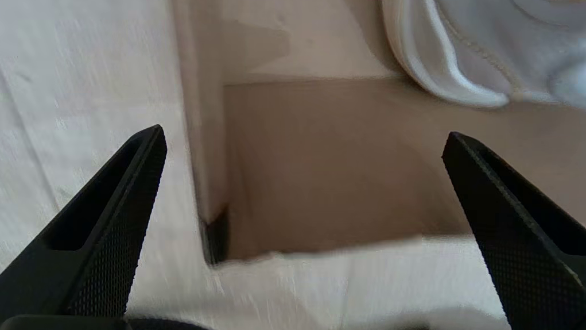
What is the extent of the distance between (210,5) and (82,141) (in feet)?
0.317

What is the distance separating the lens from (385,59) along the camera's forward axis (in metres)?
0.217

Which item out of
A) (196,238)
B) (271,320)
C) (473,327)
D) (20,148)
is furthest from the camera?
(473,327)

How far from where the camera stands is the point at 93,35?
162 millimetres

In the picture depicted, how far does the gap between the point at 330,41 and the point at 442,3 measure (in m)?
0.062

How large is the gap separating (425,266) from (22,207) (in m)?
0.310

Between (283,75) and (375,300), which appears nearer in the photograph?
(283,75)

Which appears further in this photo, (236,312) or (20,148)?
(236,312)

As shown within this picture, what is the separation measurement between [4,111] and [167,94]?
0.076 meters

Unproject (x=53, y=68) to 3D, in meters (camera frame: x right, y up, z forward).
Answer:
(-0.111, 0.045, 0.164)

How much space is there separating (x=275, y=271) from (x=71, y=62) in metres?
0.199

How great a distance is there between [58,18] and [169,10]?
0.047 m

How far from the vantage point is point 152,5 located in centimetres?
16.2

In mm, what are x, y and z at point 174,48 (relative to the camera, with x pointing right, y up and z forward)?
(-58, 57, 176)

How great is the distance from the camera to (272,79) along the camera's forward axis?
7.91 inches

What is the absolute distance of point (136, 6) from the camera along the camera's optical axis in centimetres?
16.0

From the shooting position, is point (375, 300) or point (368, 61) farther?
point (375, 300)

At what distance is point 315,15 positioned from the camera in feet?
0.604

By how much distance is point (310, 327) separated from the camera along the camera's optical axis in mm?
346

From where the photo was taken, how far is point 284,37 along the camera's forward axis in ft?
0.613

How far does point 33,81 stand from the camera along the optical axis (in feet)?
0.542

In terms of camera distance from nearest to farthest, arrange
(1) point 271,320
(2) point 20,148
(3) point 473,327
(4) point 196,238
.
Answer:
(2) point 20,148 < (4) point 196,238 < (1) point 271,320 < (3) point 473,327

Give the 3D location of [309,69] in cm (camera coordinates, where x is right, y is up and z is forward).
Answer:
(0.8, 5.3, 20.4)
